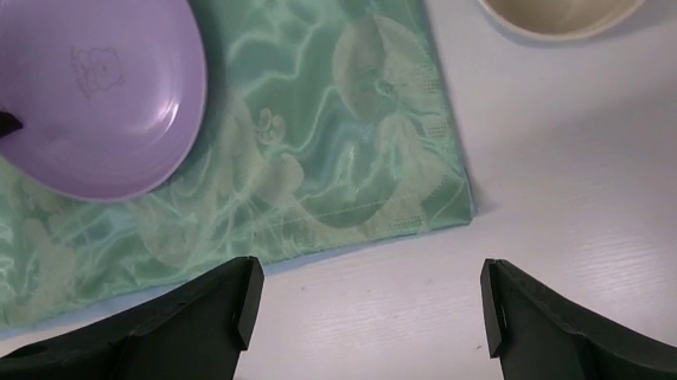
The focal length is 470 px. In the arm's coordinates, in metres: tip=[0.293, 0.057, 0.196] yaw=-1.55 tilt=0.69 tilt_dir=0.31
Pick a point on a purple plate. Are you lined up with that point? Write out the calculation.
Purple plate: pixel (101, 62)
Spot straight below the gripper: (441, 184)
Offset right in the image ≈ -0.256 m
Offset up in the image ≈ 0.085 m
Image right, in the arm's axes = (cos(yaw), sin(yaw)) = (cos(-1.55), sin(-1.55)) = (0.021, -1.000)
Image up, in the arm's axes = (-sin(yaw), cos(yaw)) = (1.000, 0.021)
Move = offset right * image right + offset up * image up = -0.256 * (0.021, -1.000) + 0.085 * (1.000, 0.021) = (0.080, 0.258) m
Target = tip + move = (0.293, 0.057) + (0.080, 0.258) = (0.373, 0.315) m
Length of the move = sqrt(0.080^2 + 0.258^2) = 0.270 m
Lined up (within 0.02 m)? 0.270 >= 0.02, so no
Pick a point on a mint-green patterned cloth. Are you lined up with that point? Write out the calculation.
Mint-green patterned cloth: pixel (325, 148)
Spot straight below the gripper: (441, 184)
Offset right in the image ≈ -0.081 m
Offset up in the image ≈ 0.023 m
Image right, in the arm's axes = (cos(yaw), sin(yaw)) = (cos(-1.55), sin(-1.55)) = (0.021, -1.000)
Image up, in the arm's axes = (-sin(yaw), cos(yaw)) = (1.000, 0.021)
Move = offset right * image right + offset up * image up = -0.081 * (0.021, -1.000) + 0.023 * (1.000, 0.021) = (0.021, 0.081) m
Target = tip + move = (0.293, 0.057) + (0.021, 0.081) = (0.314, 0.138) m
Length of the move = sqrt(0.021^2 + 0.081^2) = 0.084 m
Lined up (within 0.02 m)? 0.084 >= 0.02, so no
